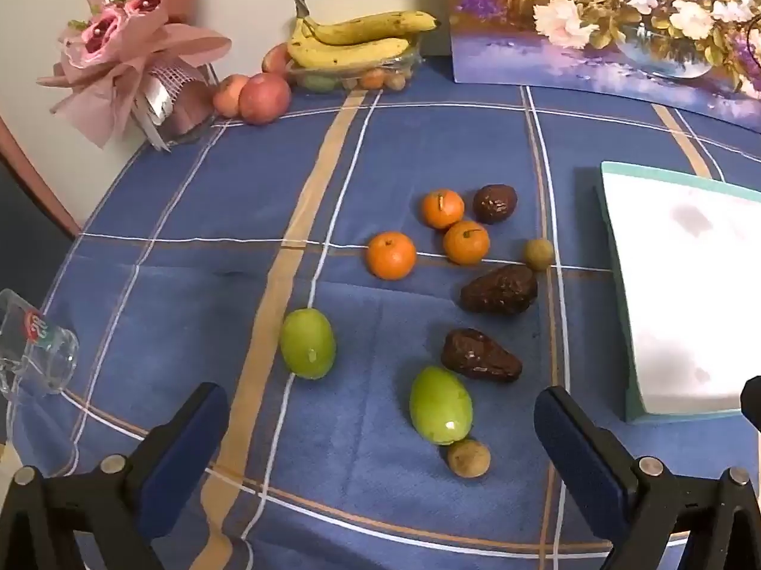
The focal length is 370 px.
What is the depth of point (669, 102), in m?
0.362
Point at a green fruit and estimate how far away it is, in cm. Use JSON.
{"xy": [440, 406], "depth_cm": 21.0}
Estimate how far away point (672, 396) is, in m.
0.198
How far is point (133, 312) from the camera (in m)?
0.337
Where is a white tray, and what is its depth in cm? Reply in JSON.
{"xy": [676, 231], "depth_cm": 26.6}
